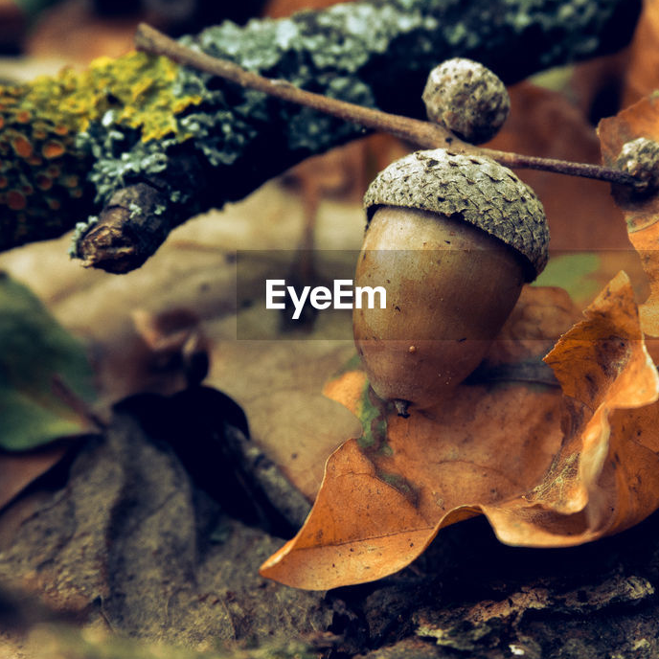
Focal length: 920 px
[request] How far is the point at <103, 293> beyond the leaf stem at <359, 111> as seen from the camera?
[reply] 2.2cm
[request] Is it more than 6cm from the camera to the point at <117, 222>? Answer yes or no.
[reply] yes
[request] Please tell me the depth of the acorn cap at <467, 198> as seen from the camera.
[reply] 9.2cm
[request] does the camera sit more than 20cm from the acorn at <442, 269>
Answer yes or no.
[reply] no
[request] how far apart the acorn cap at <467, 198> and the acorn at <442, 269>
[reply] 0.8cm
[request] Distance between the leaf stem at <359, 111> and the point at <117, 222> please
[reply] 2.9cm
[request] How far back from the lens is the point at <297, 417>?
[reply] 10.4cm
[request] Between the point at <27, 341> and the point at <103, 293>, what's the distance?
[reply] 1.3cm
